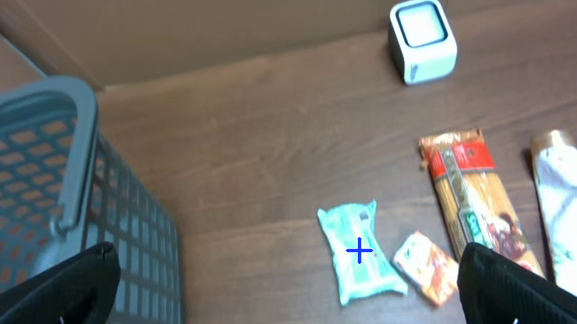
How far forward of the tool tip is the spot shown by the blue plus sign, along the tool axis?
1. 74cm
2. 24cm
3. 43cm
2.
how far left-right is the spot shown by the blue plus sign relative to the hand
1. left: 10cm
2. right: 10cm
2.
